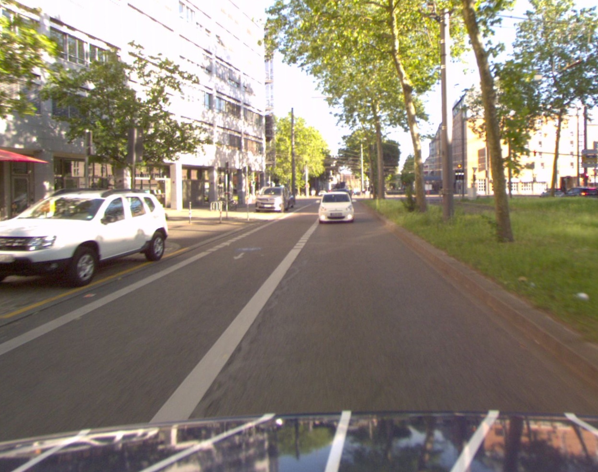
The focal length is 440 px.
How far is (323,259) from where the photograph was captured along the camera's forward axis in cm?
1055

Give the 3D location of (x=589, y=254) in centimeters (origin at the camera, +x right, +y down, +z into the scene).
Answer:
(554, 37, 776)

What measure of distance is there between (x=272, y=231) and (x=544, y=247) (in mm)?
11441

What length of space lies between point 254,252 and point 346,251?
8.48 feet

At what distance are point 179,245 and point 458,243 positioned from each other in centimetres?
852

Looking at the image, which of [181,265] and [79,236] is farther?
[181,265]

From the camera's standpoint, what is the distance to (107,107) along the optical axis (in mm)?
22104

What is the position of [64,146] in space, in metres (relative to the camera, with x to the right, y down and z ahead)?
(-12.49, -4.94, 24.80)

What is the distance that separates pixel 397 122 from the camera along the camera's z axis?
3748cm

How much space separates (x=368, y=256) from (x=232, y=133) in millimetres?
35609

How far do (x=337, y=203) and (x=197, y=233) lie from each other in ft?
21.8

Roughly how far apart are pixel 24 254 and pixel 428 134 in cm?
1629

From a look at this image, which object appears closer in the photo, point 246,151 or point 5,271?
point 5,271

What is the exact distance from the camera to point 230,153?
4321 cm

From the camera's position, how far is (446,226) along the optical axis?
1329 centimetres

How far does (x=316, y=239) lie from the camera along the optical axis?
14.5 meters

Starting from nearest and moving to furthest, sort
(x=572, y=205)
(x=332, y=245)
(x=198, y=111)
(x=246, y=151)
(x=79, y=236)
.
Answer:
(x=79, y=236)
(x=332, y=245)
(x=572, y=205)
(x=198, y=111)
(x=246, y=151)

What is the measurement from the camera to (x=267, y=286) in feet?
26.1

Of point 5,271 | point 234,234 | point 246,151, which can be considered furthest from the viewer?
point 246,151

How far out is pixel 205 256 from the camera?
1197cm

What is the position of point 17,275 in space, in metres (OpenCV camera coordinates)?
(-4.30, 0.57, 7.41)

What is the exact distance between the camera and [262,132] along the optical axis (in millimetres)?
50518

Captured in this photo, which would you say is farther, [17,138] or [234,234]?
[17,138]
